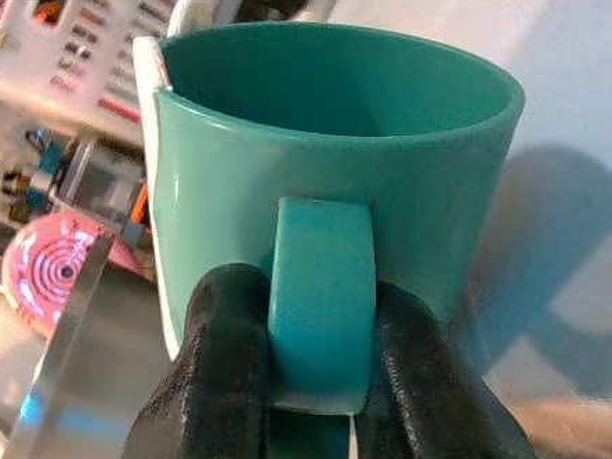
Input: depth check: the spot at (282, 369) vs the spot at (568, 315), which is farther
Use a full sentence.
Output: Out of the spot at (282, 369) and the spot at (568, 315), the one further from the camera is the spot at (568, 315).
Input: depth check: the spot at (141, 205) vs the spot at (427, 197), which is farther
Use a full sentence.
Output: Out of the spot at (141, 205) and the spot at (427, 197), the one further from the camera is the spot at (141, 205).
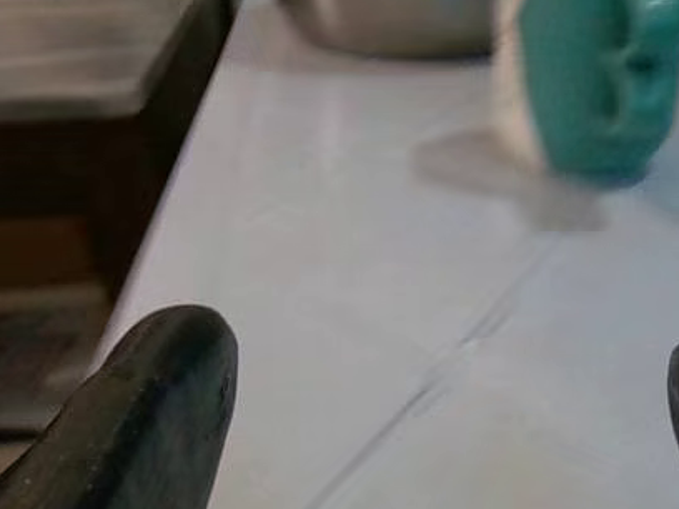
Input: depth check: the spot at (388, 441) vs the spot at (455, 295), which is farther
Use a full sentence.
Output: Out of the spot at (388, 441) and the spot at (455, 295), the one further from the camera is the spot at (455, 295).
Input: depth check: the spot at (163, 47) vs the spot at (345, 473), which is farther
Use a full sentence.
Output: Out of the spot at (163, 47) and the spot at (345, 473), the one further from the camera is the spot at (163, 47).
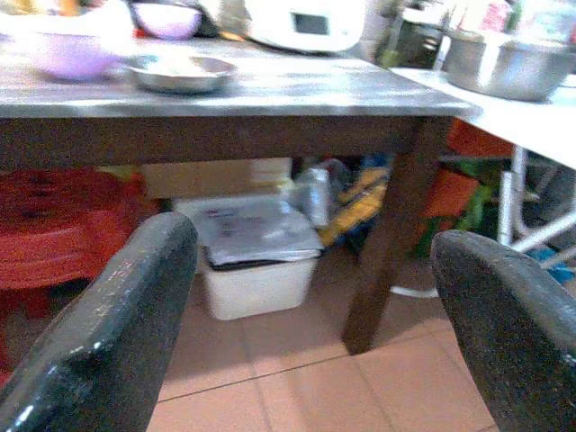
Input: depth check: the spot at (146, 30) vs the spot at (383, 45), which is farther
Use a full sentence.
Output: Out of the spot at (146, 30) and the spot at (383, 45), the one further from the camera is the spot at (383, 45).
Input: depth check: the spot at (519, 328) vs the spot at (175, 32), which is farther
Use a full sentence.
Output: Out of the spot at (519, 328) and the spot at (175, 32), the one further from the camera is the spot at (175, 32).
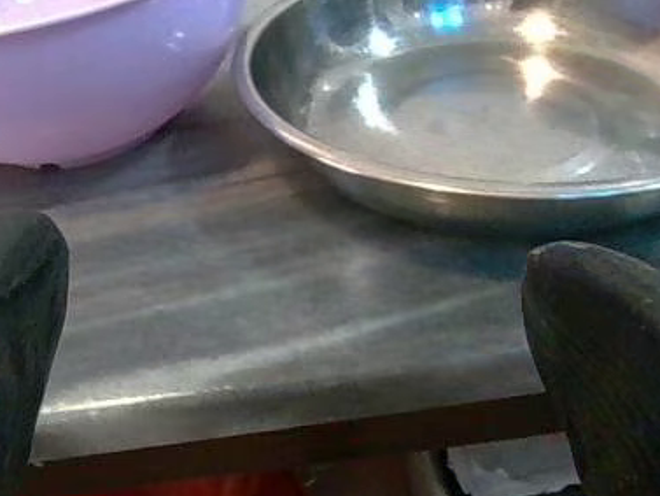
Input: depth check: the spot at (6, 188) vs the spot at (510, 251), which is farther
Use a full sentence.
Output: Out of the spot at (6, 188) and the spot at (510, 251), the one further from the camera is the spot at (6, 188).
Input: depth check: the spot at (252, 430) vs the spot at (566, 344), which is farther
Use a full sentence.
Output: Out of the spot at (252, 430) and the spot at (566, 344), the one further from the camera is the spot at (252, 430).
